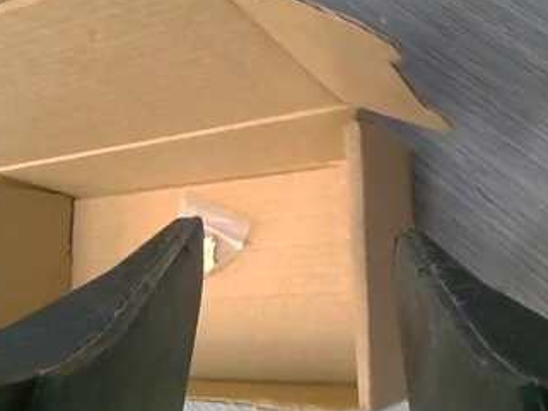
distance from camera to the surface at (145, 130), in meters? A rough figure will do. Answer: About 0.24 m
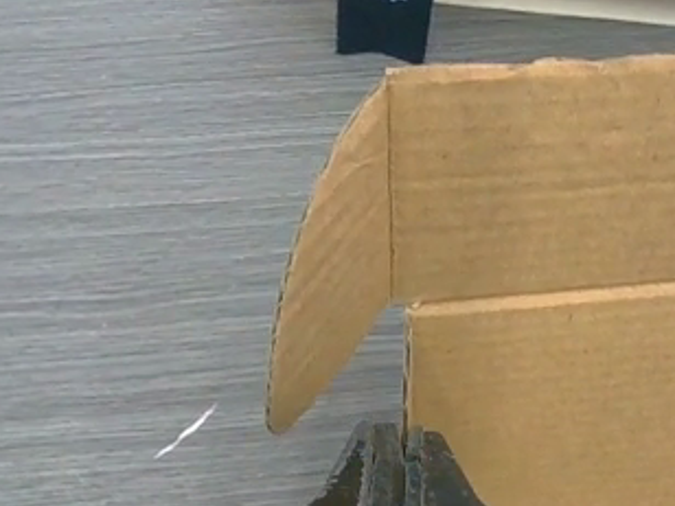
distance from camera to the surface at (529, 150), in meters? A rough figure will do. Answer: About 0.14 m
